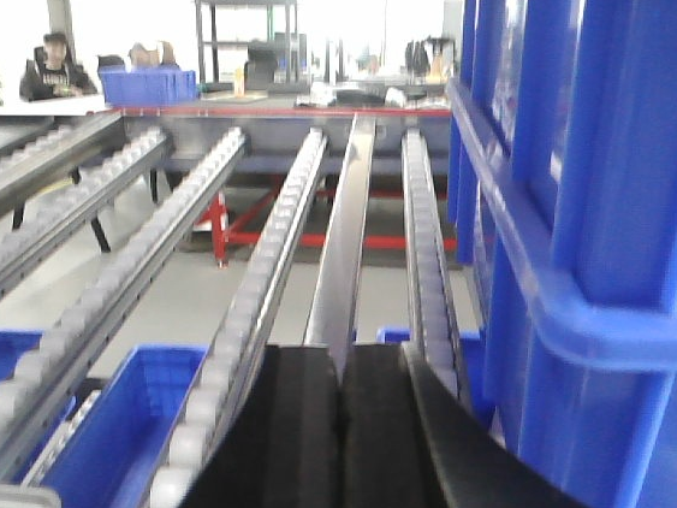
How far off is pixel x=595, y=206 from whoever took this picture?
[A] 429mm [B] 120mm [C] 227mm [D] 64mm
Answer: [C]
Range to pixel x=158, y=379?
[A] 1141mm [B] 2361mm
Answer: [A]
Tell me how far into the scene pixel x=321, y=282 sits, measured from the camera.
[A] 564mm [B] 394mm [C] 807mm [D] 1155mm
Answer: [A]
